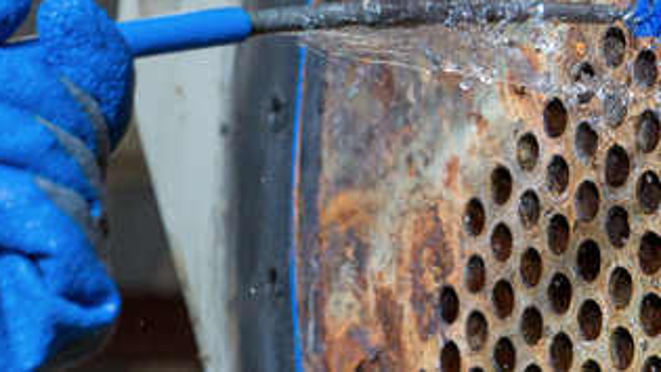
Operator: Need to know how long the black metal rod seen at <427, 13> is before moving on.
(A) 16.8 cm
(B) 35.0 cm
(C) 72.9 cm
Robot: (A) 16.8 cm
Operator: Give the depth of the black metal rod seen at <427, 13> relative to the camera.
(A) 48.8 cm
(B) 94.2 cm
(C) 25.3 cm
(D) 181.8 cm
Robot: (B) 94.2 cm
